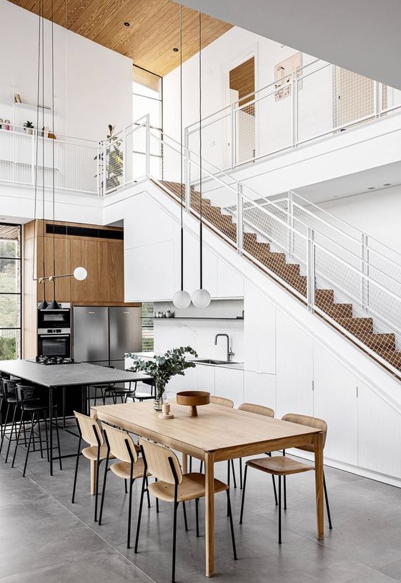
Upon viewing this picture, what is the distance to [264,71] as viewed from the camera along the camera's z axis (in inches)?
391

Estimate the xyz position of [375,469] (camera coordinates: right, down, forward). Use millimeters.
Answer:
(1658, 1688, 5180)

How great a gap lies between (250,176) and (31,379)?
13.5ft

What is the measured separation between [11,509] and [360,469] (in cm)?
324

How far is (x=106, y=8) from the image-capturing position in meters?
10.7

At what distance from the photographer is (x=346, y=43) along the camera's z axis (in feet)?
10.3

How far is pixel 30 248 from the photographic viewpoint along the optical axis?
32.6ft

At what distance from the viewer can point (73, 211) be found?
9867mm

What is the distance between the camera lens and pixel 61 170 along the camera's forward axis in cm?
1067

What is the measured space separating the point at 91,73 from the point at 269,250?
663 centimetres

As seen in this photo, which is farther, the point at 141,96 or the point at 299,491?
the point at 141,96

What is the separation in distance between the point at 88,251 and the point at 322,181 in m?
4.99

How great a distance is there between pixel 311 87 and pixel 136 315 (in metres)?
5.25

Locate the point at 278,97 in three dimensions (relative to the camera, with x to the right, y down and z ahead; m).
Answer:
(1.31, -3.25, 9.17)

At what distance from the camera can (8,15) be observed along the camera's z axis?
34.9ft

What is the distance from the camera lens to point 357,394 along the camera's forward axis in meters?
5.38

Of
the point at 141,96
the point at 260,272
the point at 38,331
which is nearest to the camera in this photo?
the point at 260,272

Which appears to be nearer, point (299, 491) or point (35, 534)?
point (35, 534)

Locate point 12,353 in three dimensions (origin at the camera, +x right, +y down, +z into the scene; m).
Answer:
(-3.53, 1.16, 10.27)

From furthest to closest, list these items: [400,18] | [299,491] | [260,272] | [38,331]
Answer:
[38,331] > [260,272] > [299,491] > [400,18]

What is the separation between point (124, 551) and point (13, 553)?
0.72 m

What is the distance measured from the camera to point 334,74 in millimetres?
7559

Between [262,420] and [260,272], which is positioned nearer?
[262,420]
